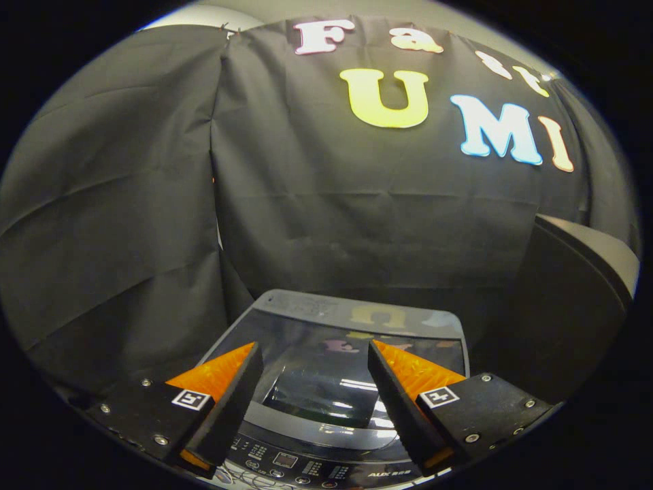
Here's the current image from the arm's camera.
what is distance of the surface at <210, 299> to the camera
A rough figure will do. Answer: Approximately 66 cm.
Find the depth of the surface at <192, 295>. A rough figure will do. Answer: Approximately 61 cm.
I want the depth gap: how far behind the surface at <175, 213> is the surface at <400, 193>? A rough figure will do. Answer: Approximately 15 cm.
The surface at <400, 193> to the surface at <210, 299>, how far? A rough figure will do. Answer: Approximately 76 cm.
How long would a straight line from the surface at <212, 306> to the surface at <175, 213> be? A rough figure will do. Answer: Approximately 38 cm.
the depth at the surface at <331, 131>? A rough figure will do. Answer: Approximately 67 cm.
From the camera, how far is the surface at <212, 306>? A rough figure will do. Answer: Approximately 67 cm.
